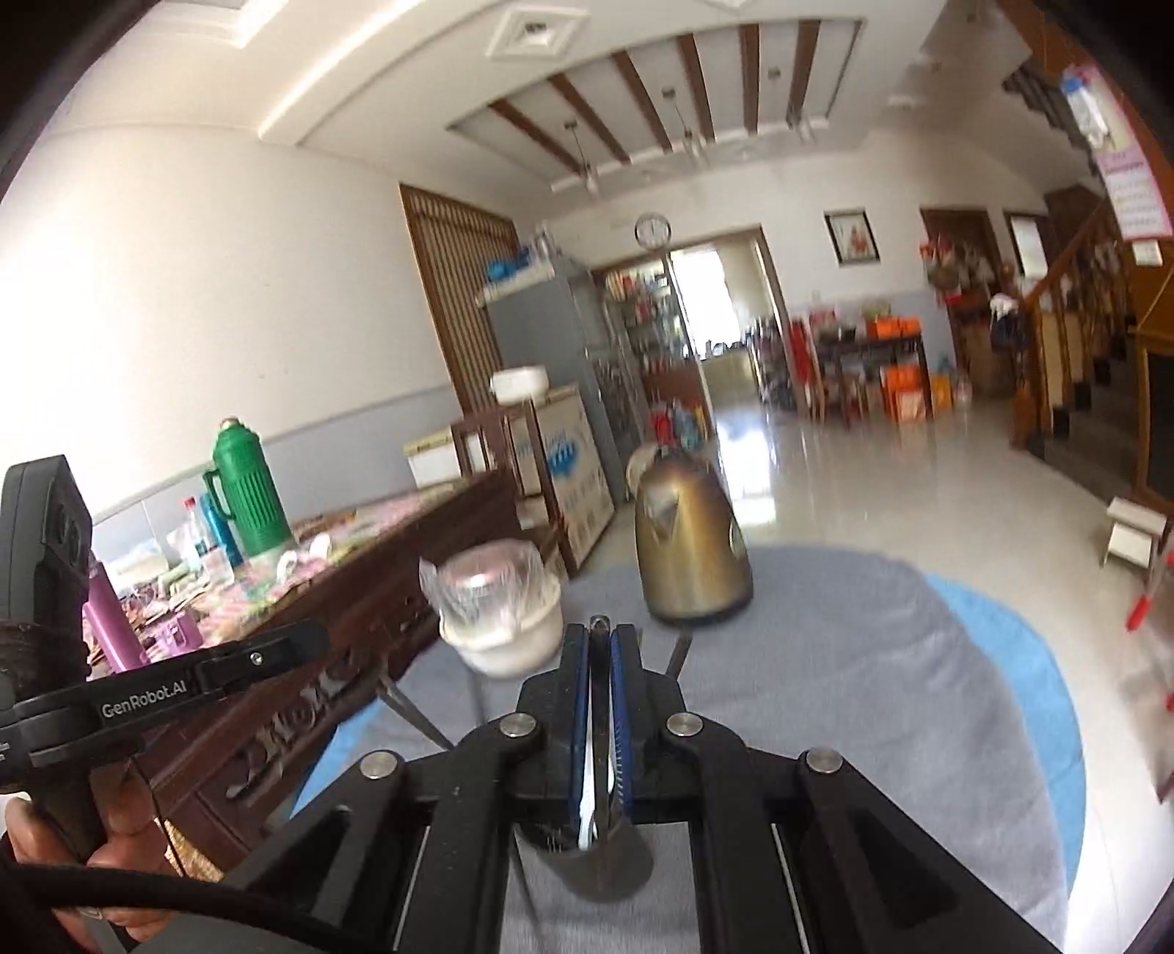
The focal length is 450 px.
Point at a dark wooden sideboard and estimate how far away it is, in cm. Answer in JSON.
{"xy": [376, 621], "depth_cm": 65.2}
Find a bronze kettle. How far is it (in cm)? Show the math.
Location: (690, 548)
Endpoints: (670, 448), (705, 622)
Span in the image = √((705 - 670)² + (622 - 448)²) = 177 px
True span ≈ 22.9 cm
Distance = focal length · true span / span in the image = 450 · 22.9 / 177 = 58.2 cm
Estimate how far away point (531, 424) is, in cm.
168.2
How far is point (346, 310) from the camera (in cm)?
177.5
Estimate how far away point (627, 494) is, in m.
3.100
